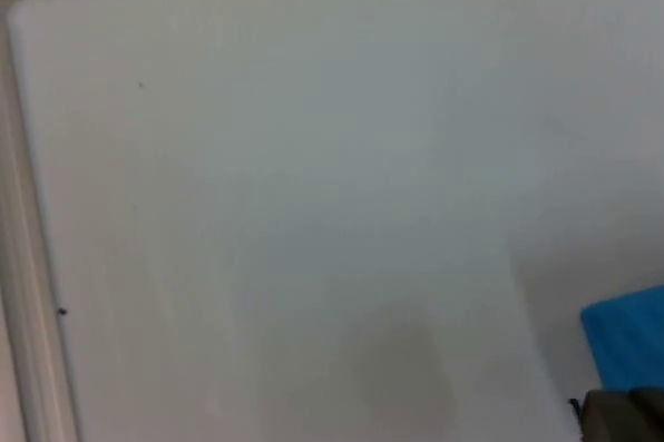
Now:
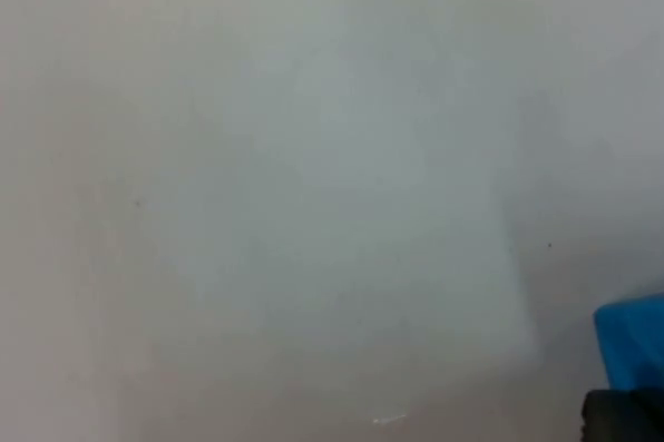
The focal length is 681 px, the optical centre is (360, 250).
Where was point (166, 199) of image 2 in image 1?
[437, 221]
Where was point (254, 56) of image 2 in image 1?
[491, 130]
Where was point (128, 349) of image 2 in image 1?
[415, 314]
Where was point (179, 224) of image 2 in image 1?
[445, 237]
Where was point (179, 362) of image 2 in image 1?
[446, 326]
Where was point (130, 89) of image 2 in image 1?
[416, 149]
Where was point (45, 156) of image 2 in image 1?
[367, 189]
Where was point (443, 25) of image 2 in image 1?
[616, 111]
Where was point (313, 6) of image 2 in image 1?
[529, 97]
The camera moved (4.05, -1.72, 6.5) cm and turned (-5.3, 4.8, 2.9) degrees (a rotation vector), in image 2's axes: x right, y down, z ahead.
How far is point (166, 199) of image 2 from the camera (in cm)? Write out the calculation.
Same point in image 1: (437, 221)
Lens distortion: small
With the camera's turn undone = (437, 221) rotated by (5.3, -4.8, -2.9) degrees = (377, 155)
Parallax in x = 377 - 166 = 211 px
Pixels from centre = 377 - 360 = 17 px
Depth = (focal length × move right - pixels from centre × move ahead) / parallax = (681 × 4.05 - 17 × 6.5) / 211 = (2758.05 - 110.5) / 211 = 2647.55 / 211 = 12.5 cm
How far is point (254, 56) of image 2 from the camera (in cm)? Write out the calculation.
Same point in image 1: (491, 130)
Lens distortion: small
With the camera's turn undone = (491, 130) rotated by (5.3, -4.8, -2.9) degrees = (427, 61)
Parallax in x = 427 - 254 = 173 px
Pixels from centre = 427 - 360 = 67 px
Depth = (focal length × move right - pixels from centre × move ahead) / parallax = (681 × 4.05 - 67 × 6.5) / 173 = (2758.05 - 435.5) / 173 = 2322.55 / 173 = 13.4 cm
